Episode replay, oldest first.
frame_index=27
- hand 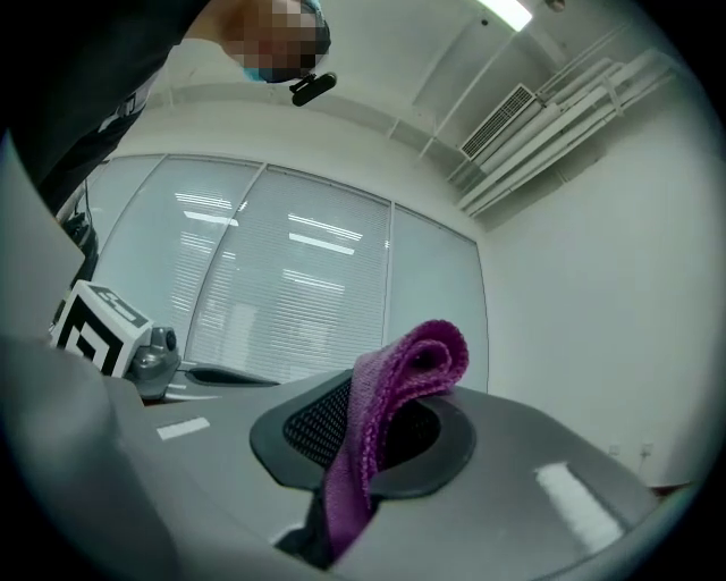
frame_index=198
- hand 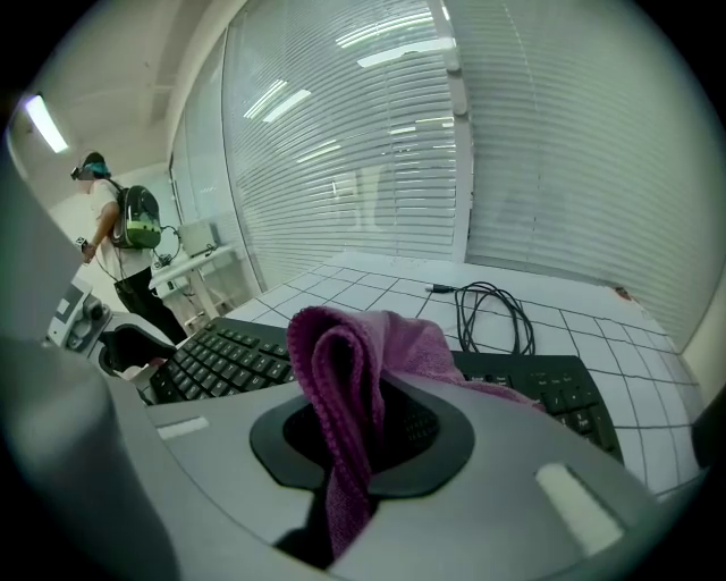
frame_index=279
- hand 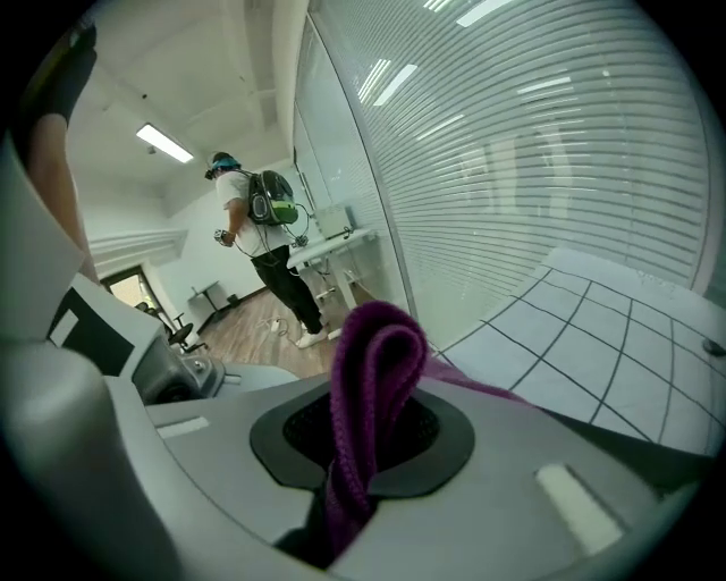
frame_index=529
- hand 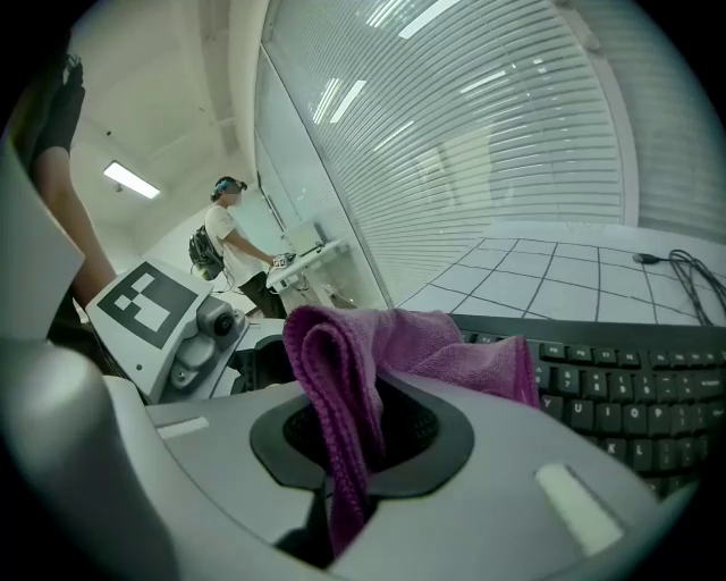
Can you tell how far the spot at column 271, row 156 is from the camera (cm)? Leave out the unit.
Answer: 140.9
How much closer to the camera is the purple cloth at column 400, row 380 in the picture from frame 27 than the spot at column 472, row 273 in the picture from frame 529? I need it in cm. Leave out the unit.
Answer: 15.6
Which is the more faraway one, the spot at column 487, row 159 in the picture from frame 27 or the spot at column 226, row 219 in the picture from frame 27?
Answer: spot at column 487, row 159 in the picture from frame 27
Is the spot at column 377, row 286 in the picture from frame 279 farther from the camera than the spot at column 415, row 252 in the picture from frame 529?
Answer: Yes
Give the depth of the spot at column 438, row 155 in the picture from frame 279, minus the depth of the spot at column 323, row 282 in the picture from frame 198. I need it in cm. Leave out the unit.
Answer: 9.7
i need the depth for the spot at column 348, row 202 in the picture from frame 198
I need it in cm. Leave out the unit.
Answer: 47.1
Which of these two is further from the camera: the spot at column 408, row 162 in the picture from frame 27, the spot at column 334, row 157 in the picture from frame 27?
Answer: spot at column 408, row 162 in the picture from frame 27
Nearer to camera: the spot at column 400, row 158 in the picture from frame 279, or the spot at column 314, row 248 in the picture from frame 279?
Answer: spot at column 400, row 158 in the picture from frame 279
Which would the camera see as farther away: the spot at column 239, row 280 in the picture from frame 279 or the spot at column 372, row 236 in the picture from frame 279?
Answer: spot at column 239, row 280 in the picture from frame 279
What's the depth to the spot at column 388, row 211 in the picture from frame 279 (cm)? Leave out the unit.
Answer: 85.2
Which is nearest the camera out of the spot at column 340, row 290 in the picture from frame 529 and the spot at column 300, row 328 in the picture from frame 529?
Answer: spot at column 300, row 328 in the picture from frame 529
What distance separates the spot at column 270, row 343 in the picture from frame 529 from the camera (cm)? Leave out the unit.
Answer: 13.2
